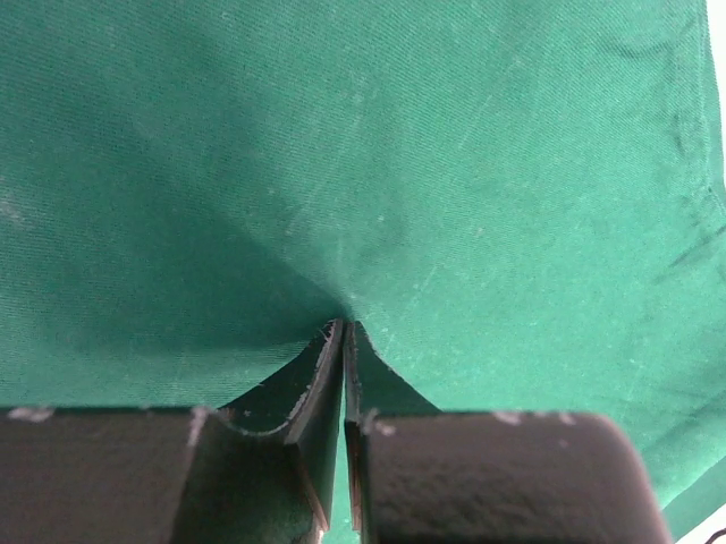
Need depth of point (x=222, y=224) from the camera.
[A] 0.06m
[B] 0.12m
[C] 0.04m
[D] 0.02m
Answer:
B
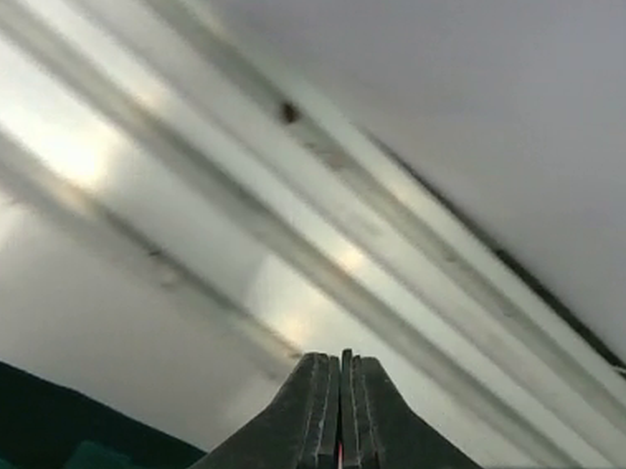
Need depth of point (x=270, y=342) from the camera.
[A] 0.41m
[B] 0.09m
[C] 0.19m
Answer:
C
